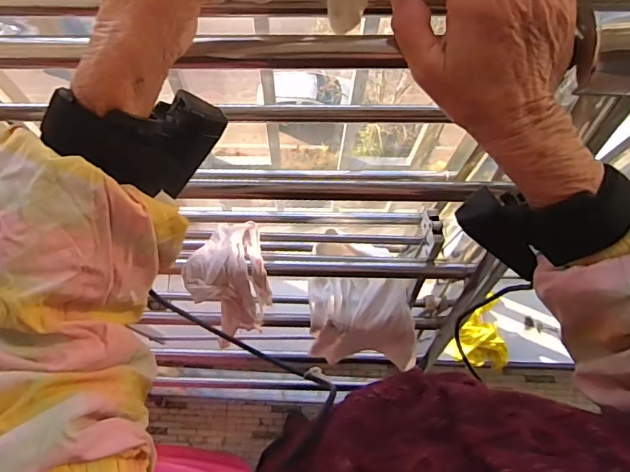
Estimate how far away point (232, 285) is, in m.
0.520
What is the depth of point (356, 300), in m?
0.601
